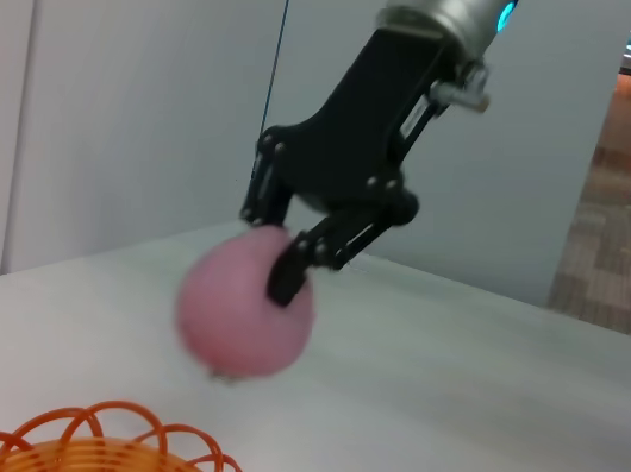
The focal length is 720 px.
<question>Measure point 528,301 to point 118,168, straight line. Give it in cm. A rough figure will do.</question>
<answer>~47 centimetres</answer>
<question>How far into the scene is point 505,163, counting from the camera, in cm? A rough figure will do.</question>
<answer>Depth: 81 centimetres.</answer>
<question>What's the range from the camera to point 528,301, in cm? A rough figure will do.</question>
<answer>Roughly 83 centimetres.</answer>
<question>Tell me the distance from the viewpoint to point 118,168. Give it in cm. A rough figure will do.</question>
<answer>Its depth is about 66 centimetres.</answer>
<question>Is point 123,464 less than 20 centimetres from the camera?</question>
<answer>no</answer>
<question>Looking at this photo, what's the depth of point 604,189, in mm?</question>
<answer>Roughly 4441 millimetres.</answer>
